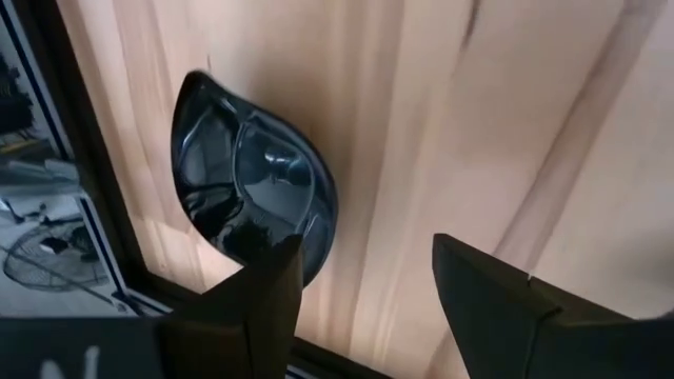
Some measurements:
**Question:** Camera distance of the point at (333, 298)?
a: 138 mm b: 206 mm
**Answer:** b

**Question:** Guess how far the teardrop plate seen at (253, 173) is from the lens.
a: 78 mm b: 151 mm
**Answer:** b

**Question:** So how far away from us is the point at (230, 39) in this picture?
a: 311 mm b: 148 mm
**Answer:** b

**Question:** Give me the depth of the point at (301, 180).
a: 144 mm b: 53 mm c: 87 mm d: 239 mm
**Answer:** a

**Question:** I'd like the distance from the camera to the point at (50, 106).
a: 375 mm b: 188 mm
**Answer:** b

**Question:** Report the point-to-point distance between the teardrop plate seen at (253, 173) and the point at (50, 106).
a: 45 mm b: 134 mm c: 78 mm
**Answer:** b

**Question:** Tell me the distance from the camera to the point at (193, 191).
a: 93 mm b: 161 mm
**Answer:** b

